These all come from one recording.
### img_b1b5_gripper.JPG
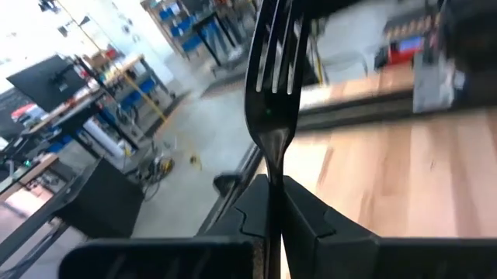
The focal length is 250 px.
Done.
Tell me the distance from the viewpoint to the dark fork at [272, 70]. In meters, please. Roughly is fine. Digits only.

0.1

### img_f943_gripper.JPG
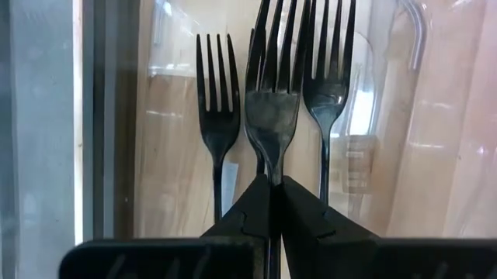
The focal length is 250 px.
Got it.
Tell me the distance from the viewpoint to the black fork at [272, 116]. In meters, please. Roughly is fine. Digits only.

0.1

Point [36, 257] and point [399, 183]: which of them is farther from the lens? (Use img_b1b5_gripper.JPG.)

point [36, 257]

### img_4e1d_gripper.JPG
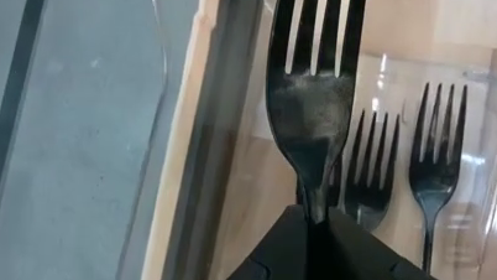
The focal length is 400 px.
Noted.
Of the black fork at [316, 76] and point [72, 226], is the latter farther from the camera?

yes

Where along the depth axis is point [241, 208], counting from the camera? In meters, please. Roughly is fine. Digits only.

0.2

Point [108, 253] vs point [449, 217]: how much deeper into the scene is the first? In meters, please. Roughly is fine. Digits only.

1.1

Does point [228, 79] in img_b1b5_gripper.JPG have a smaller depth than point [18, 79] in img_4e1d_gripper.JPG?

no

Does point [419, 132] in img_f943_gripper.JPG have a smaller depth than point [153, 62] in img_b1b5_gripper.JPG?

yes

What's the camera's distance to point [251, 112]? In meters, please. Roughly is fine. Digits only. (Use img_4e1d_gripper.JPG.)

0.2

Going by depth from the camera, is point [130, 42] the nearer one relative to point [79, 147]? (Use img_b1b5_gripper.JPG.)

no

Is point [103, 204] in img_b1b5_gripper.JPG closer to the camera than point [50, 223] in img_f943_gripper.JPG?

no

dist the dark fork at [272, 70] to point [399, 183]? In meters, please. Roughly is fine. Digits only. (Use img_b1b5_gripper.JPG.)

0.3

